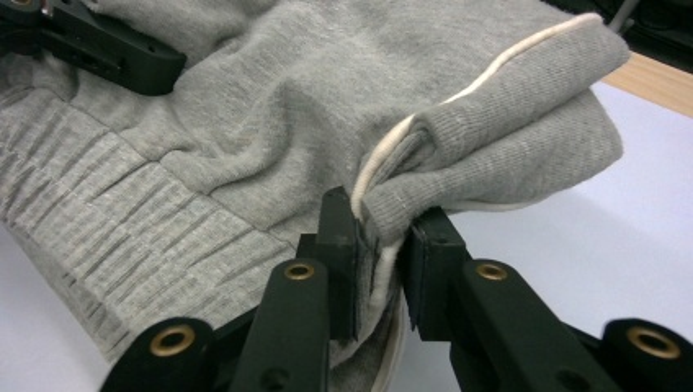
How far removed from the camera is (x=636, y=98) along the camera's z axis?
10.82 inches

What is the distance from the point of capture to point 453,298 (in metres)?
0.072

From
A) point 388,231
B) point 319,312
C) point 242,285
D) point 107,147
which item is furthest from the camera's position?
point 107,147

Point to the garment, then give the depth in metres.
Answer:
(270, 139), 0.121 metres

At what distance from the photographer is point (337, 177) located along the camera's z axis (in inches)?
4.21

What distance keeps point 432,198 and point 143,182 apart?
10.8 cm

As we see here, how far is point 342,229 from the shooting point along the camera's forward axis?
3.11 inches

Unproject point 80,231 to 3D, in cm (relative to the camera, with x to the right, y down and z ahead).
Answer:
(-9.3, 1.3, 12.4)

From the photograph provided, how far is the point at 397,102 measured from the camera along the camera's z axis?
0.096 m

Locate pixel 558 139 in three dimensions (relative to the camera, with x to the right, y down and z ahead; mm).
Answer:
(53, -14, 87)

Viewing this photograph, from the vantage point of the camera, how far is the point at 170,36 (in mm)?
158

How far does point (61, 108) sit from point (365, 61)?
0.141m

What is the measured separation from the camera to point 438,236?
76mm

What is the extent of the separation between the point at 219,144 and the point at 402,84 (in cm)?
7.5

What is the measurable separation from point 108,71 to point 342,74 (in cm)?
11.8

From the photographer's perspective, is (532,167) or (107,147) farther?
(107,147)

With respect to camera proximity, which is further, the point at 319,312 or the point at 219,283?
the point at 219,283

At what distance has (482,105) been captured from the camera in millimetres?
81
